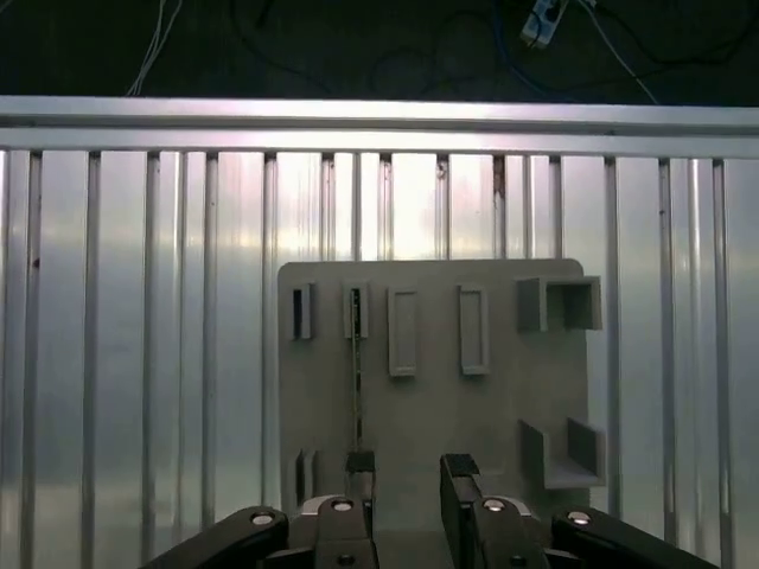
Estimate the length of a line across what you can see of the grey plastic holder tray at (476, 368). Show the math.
Actual size ≈ 20.5 cm
Opposite edges: (280, 401), (586, 397)
Size in the image = sqrt((586 - 280)^2 + (401 - 397)^2) = 306 px
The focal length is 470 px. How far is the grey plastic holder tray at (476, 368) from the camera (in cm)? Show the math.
Depth = focal length * actual size / size in the image = 470 * 20.5 / 306 = 31.5 cm
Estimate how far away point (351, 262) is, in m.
0.313
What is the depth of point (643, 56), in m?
1.218
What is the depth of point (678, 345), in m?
0.327
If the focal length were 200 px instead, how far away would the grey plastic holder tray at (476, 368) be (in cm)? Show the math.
Depth = focal length * actual size / size in the image = 200 * 20.5 / 306 = 13.4 cm
